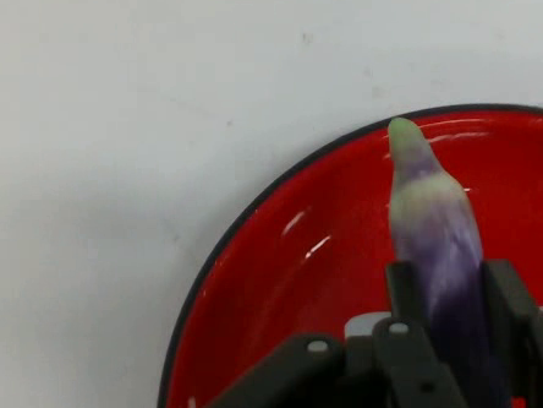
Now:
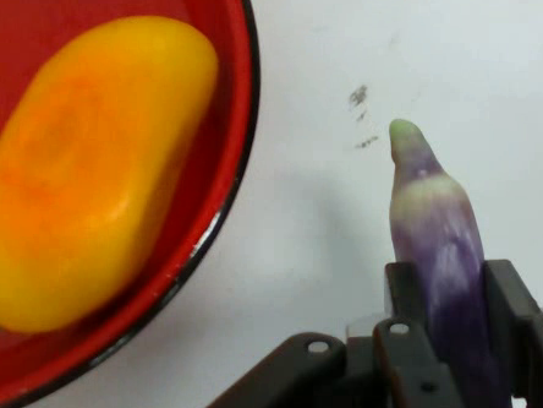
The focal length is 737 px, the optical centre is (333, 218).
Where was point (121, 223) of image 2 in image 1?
out of view
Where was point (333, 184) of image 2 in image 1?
out of view
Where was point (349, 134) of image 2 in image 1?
out of view
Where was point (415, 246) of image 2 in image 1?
moved
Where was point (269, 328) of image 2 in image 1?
out of view
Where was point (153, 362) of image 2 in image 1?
out of view
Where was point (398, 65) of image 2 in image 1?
out of view
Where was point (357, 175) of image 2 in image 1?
out of view
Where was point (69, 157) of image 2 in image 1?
out of view
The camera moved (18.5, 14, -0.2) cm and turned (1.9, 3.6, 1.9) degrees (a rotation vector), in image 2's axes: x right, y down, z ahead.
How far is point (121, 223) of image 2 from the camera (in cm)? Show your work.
Match in image 1: out of view, so can't triangulate
Depth ≈ 24.8 cm
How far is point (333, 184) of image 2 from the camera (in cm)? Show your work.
Match in image 1: out of view, so can't triangulate
Depth ≈ 28.7 cm
